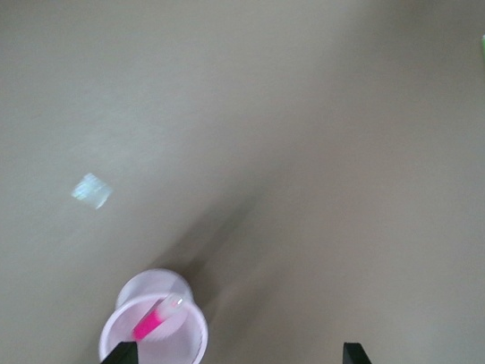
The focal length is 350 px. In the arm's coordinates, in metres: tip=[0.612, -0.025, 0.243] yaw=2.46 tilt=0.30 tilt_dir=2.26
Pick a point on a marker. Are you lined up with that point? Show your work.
Marker: pixel (154, 319)
Spot straight below the gripper: (192, 244)
Error right in the image ≈ -0.046 m
Error up in the image ≈ -0.063 m
Image right, in the arm's axes = (cos(yaw), sin(yaw)) = (cos(2.46), sin(2.46)) = (-0.777, 0.630)
Image up, in the arm's axes = (-sin(yaw), cos(yaw)) = (-0.630, -0.777)
Move = error right × image right + error up × image up = -0.046 × (-0.777, 0.630) + (-0.063) × (-0.630, -0.777) = (0.075, 0.020) m
Goal = tip + move = (0.612, -0.025) + (0.075, 0.020) = (0.687, -0.005) m
Distance to move = √(0.075² + 0.020²) = 0.078 m
Lined up (within 0.02 m)? 0.078 ≥ 0.02, so no
